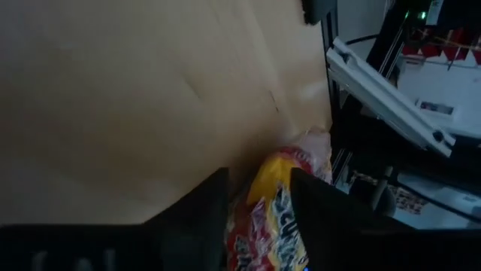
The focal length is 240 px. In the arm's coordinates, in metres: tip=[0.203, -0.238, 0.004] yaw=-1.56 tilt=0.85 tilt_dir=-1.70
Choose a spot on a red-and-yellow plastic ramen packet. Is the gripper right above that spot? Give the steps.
Red-and-yellow plastic ramen packet: at (274, 211)
Going straight down, the gripper lands at: (220, 158)
Error right in the image ≈ 0.004 m
Error up in the image ≈ -0.018 m
Image right, in the arm's axes = (cos(yaw), sin(yaw)) = (cos(-1.56), sin(-1.56)) = (0.011, -1.000)
Image up, in the arm's axes = (-sin(yaw), cos(yaw)) = (1.000, 0.011)
Move = error right × image right + error up × image up = 0.004 × (0.011, -1.000) + (-0.018) × (1.000, 0.011) = (-0.018, -0.004) m
New position = tip + move = (0.203, -0.238) + (-0.018, -0.004) = (0.185, -0.242) m
Length of the move = √((-0.018)² + (-0.004)²) = 0.018 m
Lined up (within 0.02 m)? 0.018 < 0.02, so yes
